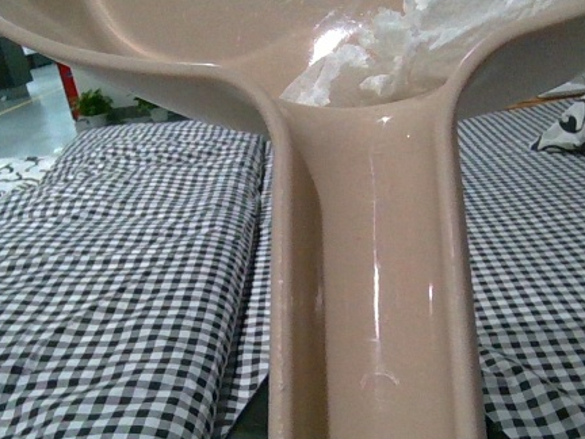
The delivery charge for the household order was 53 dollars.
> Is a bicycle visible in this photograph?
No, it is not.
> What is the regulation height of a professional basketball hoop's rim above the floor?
Ten feet (about 3.05 metres).
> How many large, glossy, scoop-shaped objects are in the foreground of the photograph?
There is one such object in the foreground.
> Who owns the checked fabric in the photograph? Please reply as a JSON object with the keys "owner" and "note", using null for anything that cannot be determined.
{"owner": null, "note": "The owner cannot be determined from the photograph."}
> In terms of distance from the camera, by what margin does the spot at (558, 195) exceed the spot at (486, 100)?
Something like 87.6 cm.
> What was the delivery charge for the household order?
The delivery charge was 53 dollars.
